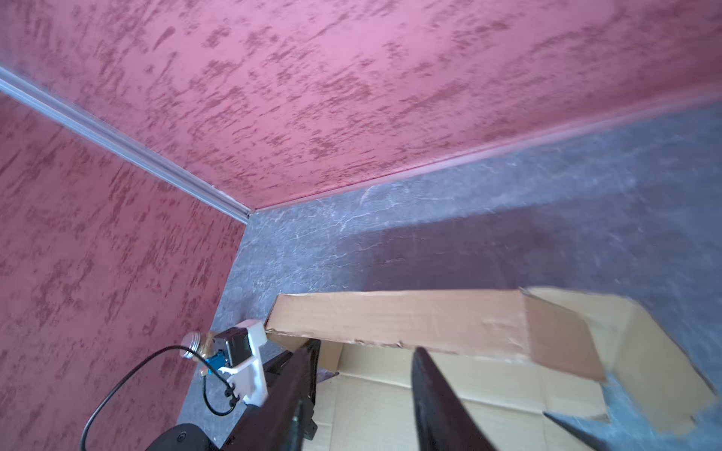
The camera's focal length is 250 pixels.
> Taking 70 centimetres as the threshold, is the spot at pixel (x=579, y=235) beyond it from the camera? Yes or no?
No.
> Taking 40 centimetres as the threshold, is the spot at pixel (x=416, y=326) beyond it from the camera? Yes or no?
No.
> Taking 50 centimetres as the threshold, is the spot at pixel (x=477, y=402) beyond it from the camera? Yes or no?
No.
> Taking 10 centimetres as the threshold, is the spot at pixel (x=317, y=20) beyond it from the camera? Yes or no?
Yes.
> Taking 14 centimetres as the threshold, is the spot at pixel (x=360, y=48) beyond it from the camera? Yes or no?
Yes.
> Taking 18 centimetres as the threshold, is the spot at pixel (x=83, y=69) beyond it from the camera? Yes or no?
Yes.
